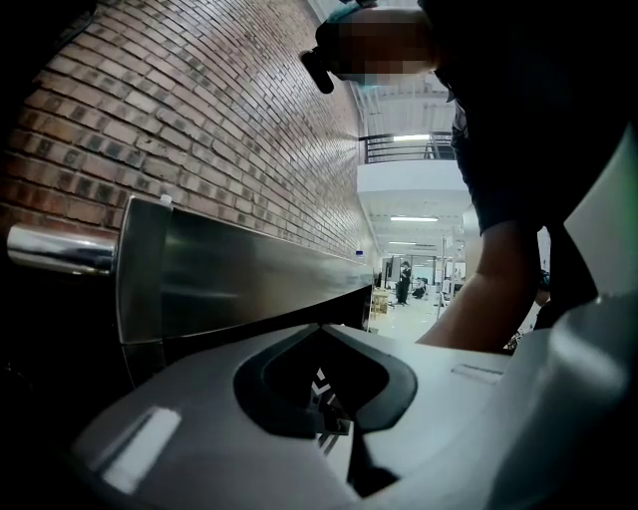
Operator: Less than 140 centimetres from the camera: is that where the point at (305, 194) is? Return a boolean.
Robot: true
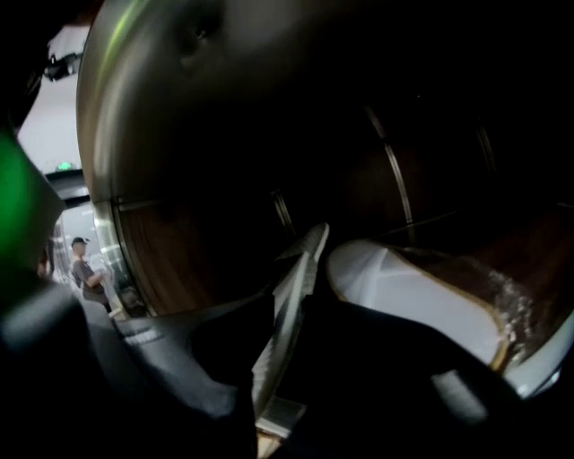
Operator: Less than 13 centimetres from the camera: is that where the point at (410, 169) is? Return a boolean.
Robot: false
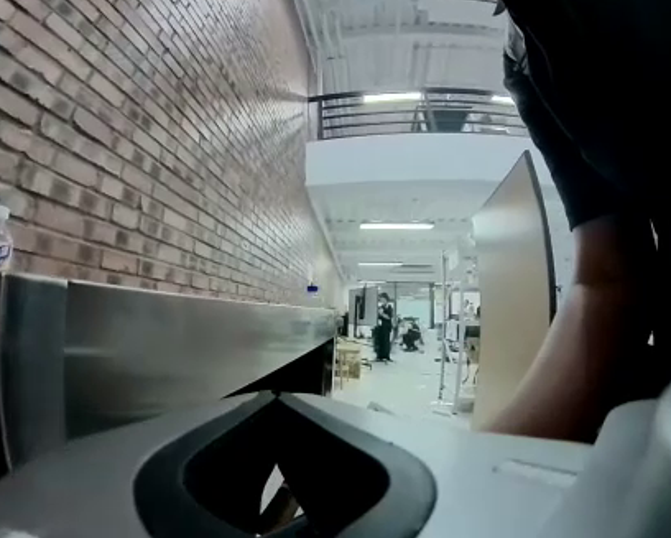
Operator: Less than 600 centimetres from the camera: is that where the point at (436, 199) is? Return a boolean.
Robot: true
